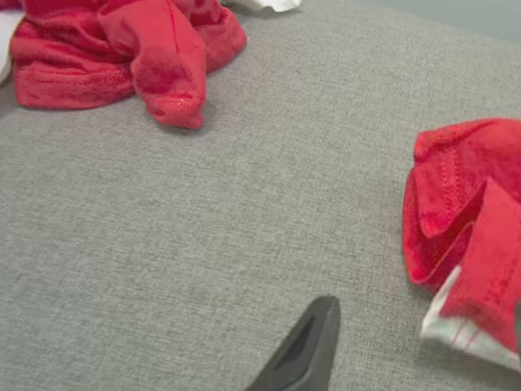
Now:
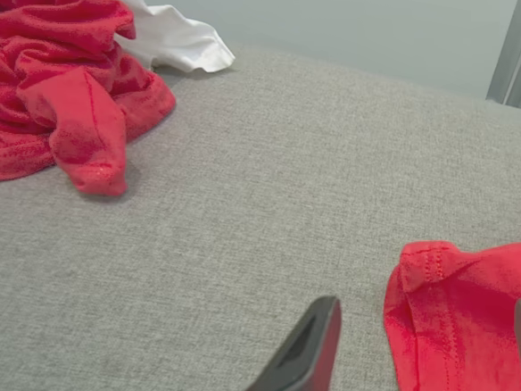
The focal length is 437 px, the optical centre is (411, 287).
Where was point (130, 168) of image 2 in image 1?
[206, 102]
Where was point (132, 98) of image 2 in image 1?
[207, 31]
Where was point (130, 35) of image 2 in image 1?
out of view
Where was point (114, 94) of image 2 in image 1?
[193, 24]
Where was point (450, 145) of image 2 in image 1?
out of view
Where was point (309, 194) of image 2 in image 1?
[383, 137]
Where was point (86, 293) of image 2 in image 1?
[170, 222]
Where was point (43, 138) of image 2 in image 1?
[122, 67]
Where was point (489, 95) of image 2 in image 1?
out of view
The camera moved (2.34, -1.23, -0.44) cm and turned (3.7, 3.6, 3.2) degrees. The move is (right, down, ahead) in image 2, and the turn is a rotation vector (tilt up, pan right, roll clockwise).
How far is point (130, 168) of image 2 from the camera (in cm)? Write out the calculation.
In image 1: (206, 102)
Lens distortion: small
Corrected for the turn = (206, 102) rotated by (-3.7, -3.6, -3.2) degrees = (168, 141)
Parallax in x = 168 − 130 = 38 px
Pixels from centre = 168 − 411 = -243 px
Depth = (focal length × move right − pixels from centre × move ahead) ÷ parallax = (437 × 2.34 − (-243) × (-0.44)) ÷ 38 = (1022.58 − 106.92) ÷ 38 = 915.66 ÷ 38 = 24.1 cm
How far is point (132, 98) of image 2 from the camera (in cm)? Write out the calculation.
In image 1: (207, 31)
Lens distortion: too large to triangulate
Estimated depth ≈ 24.5 cm
